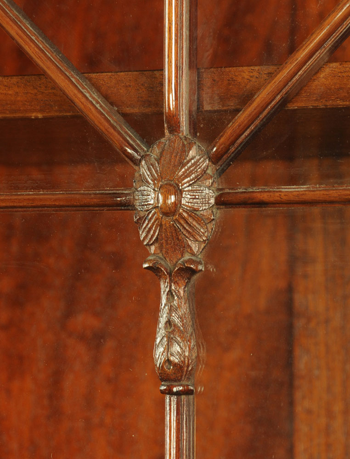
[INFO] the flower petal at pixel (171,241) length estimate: 0.9 inches.
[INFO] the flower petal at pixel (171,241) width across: 0.5 inches.
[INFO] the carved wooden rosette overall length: 5.1 inches.
